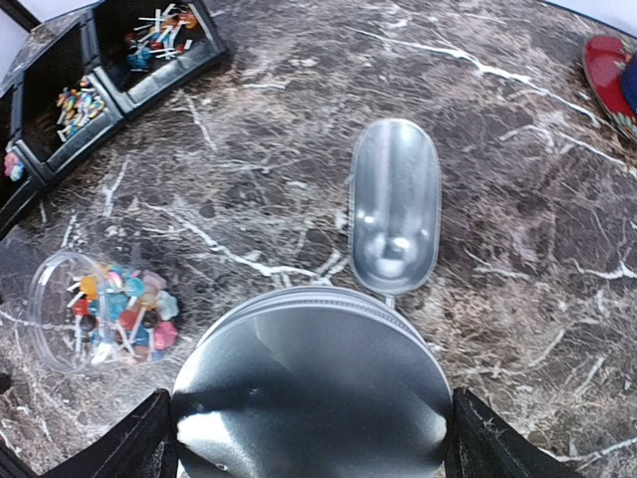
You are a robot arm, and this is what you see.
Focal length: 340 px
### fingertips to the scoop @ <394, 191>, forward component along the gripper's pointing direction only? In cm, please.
roughly 13.6 centimeters

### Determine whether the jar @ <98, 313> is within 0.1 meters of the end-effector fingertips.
nope

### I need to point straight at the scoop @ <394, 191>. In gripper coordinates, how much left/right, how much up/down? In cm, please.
5.2 centimeters to the right, 2.5 centimeters up

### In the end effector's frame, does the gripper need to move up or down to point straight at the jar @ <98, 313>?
down

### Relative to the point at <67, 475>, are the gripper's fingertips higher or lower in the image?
higher

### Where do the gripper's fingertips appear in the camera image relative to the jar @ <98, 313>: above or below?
below

